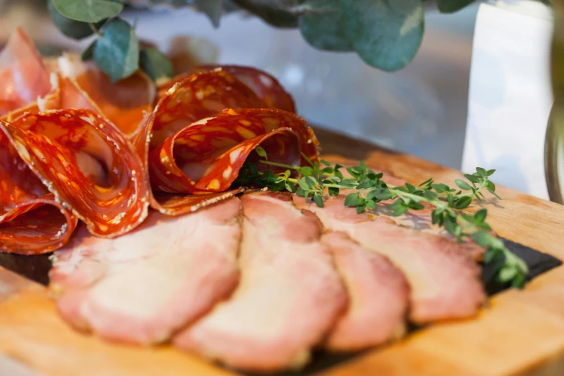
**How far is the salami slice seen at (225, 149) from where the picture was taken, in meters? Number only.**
0.311

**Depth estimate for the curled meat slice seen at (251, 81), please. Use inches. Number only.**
14.4

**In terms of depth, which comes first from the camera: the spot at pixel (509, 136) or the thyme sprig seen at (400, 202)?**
thyme sprig seen at (400, 202)

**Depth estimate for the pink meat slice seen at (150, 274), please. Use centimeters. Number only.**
25.4

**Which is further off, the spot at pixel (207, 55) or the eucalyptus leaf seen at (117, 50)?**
spot at pixel (207, 55)

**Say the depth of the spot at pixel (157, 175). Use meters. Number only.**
0.299

